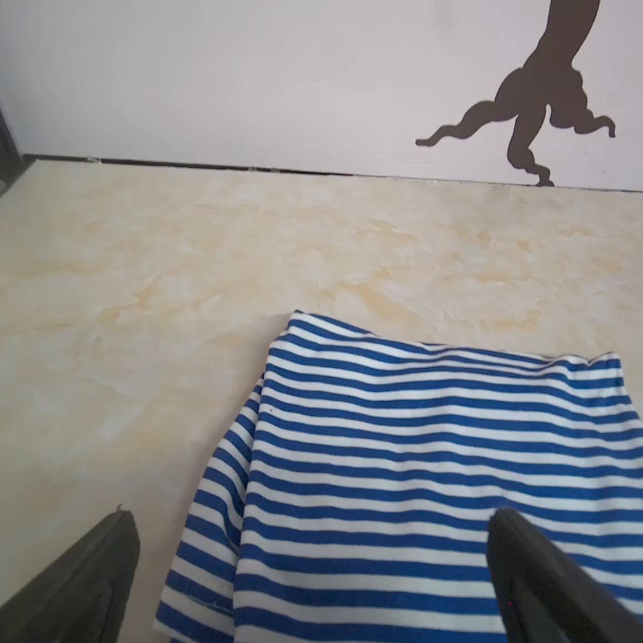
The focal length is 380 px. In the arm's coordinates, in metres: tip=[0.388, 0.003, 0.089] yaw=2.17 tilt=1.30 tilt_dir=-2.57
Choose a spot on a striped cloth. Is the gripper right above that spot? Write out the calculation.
Striped cloth: pixel (386, 439)
Where the gripper would land: (288, 618)
Error right in the picture ~ 0.050 m
Error up in the picture ~ 0.073 m
Picture right, in the arm's axes = (cos(yaw), sin(yaw)) = (cos(2.17), sin(2.17)) = (-0.564, 0.826)
Picture up, in the arm's axes = (-sin(yaw), cos(yaw)) = (-0.826, -0.564)
Move = error right * picture right + error up * picture up = 0.050 * (-0.564, 0.826) + 0.073 * (-0.826, -0.564) = (-0.088, 0.000) m
Goal = tip + move = (0.388, 0.003) + (-0.088, 0.000) = (0.300, 0.003) m
Distance to move = sqrt((-0.088)**2 + 0.000**2) = 0.088 m
Lined up (within 0.02 m)? 0.088 >= 0.02, so no
